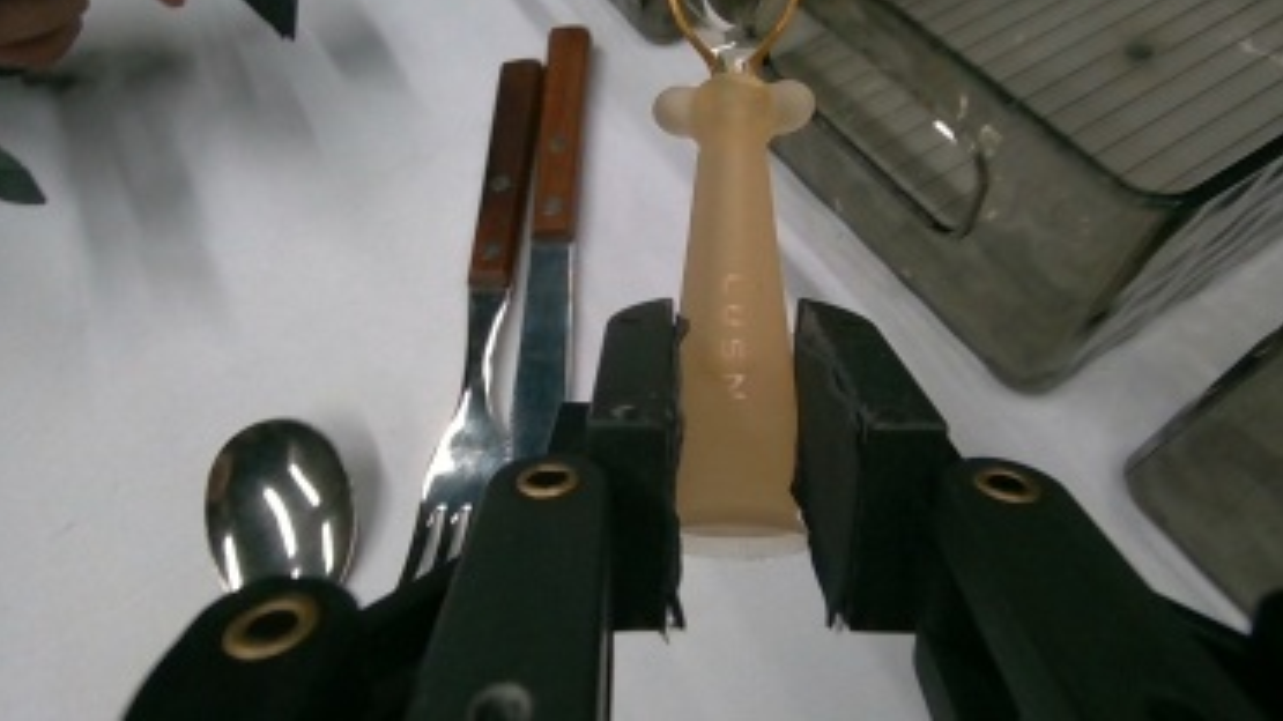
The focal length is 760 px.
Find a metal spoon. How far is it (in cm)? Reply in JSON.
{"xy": [279, 493], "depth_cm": 18.2}
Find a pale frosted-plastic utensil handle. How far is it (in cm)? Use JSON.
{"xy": [733, 112], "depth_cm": 14.9}
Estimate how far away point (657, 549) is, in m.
0.072
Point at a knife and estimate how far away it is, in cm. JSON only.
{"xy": [570, 43], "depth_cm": 27.4}
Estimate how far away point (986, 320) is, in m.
0.189
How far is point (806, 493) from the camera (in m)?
0.084
